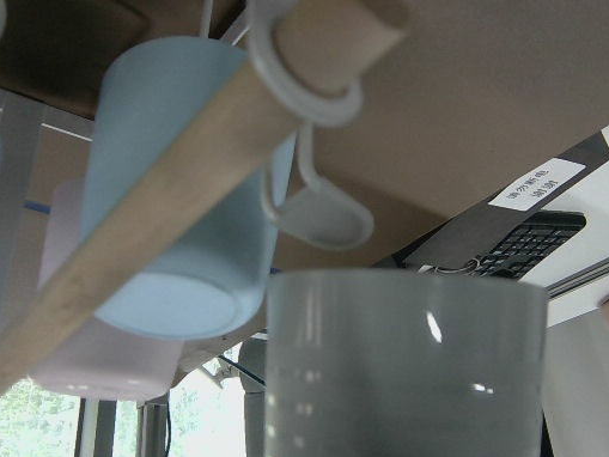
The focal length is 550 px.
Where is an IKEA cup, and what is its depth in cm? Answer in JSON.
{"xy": [405, 391], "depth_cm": 10.4}
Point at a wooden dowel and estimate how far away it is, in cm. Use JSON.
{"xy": [176, 199], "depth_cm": 9.7}
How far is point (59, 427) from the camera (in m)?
1.96
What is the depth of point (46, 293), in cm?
12.9
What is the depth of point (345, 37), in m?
0.07
